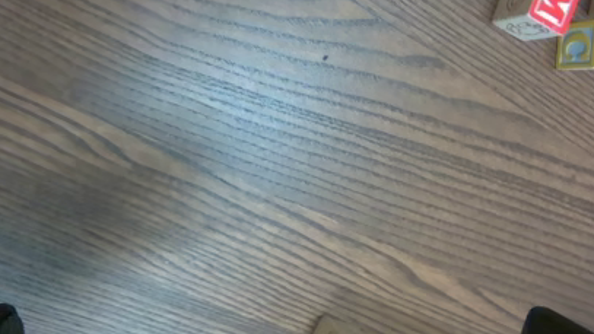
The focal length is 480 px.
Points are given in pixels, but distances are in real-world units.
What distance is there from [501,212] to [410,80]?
0.384 feet

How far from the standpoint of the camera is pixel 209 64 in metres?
0.25

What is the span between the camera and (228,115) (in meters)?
0.26

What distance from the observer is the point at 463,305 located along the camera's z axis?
0.34 metres

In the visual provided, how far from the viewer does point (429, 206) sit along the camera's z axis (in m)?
0.31

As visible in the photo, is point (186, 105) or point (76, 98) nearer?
point (76, 98)

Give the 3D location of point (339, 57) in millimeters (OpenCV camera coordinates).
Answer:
(24, -63, 277)

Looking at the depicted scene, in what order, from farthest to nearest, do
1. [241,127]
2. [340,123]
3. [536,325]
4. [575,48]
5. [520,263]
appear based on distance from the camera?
1. [520,263]
2. [575,48]
3. [340,123]
4. [241,127]
5. [536,325]

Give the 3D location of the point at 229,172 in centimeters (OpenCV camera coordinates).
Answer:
(-3.8, 0.3, 26.3)

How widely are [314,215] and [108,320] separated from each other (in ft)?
0.43

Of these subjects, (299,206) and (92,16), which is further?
(299,206)

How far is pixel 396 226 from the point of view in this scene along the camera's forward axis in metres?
0.31

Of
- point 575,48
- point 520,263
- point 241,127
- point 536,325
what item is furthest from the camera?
point 520,263

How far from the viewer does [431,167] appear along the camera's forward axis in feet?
1.02

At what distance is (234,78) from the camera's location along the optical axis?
25.6cm

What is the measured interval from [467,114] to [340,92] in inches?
3.62

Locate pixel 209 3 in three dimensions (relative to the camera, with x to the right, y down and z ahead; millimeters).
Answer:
(-46, -86, 246)

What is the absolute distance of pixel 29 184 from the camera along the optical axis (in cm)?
22.7

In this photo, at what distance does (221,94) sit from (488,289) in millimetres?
232

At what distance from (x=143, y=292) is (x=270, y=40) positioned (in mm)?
156

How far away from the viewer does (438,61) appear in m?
0.30

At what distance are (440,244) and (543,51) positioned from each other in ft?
0.48

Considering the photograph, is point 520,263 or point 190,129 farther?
point 520,263
